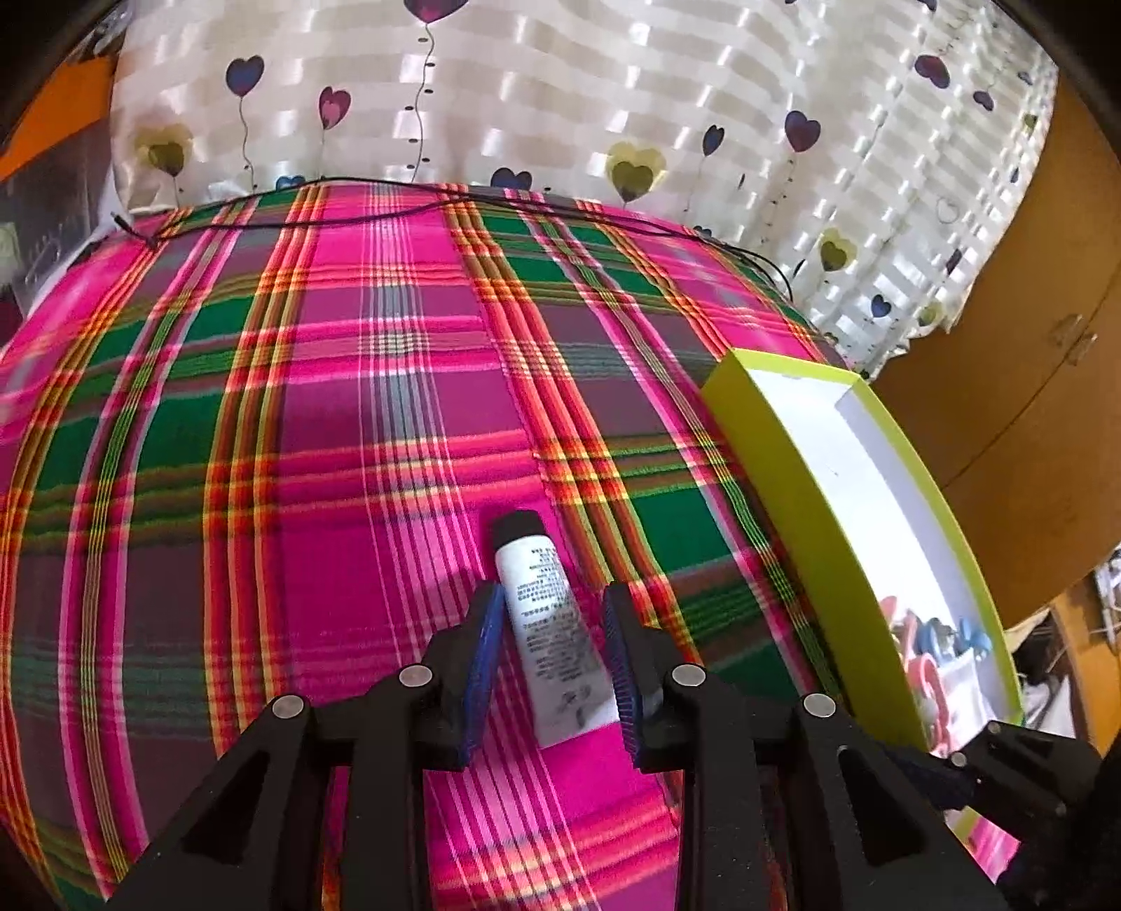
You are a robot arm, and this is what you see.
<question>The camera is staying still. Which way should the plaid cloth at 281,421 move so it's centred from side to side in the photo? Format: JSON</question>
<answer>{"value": "right"}</answer>
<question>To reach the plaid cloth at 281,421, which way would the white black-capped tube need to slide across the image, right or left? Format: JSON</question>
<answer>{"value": "left"}</answer>
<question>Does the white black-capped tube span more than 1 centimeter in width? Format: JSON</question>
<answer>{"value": true}</answer>
